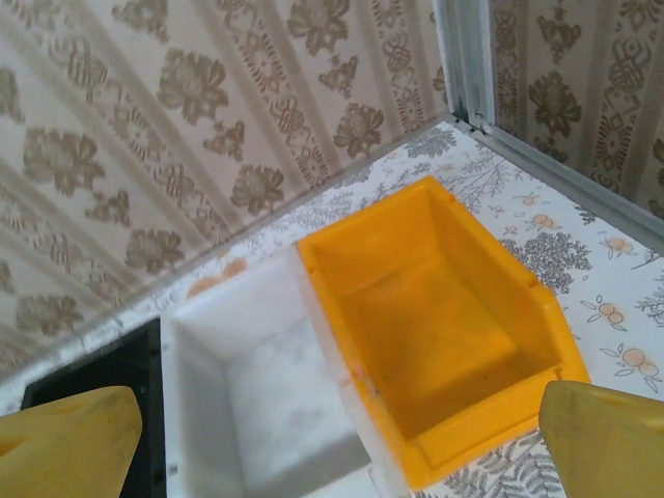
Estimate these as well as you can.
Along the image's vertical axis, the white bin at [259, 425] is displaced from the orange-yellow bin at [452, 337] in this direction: down.
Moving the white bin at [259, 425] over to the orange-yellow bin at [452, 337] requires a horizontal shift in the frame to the right.
